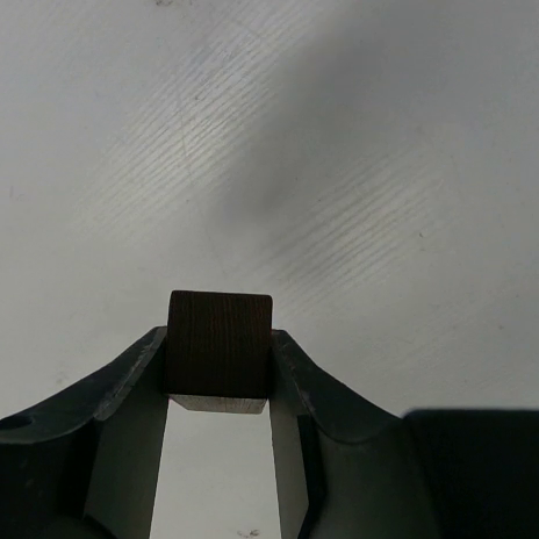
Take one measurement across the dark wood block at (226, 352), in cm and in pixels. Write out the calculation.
Real size ≈ 2.8 cm
Endpoints: (167, 349), (268, 355)
Apparent size = √((268 − 167)² + (355 − 349)²) = 101 px
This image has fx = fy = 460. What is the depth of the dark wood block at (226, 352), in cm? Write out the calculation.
Distance = focal length × real size / apparent size = 460 × 2.8 / 101 = 12.8 cm
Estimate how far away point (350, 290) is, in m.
0.26
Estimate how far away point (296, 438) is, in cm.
7.5
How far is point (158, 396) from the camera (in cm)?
12.3
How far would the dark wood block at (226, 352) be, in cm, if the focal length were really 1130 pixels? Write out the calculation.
Distance = focal length × real size / apparent size = 1130 × 2.8 / 101 = 31.3 cm
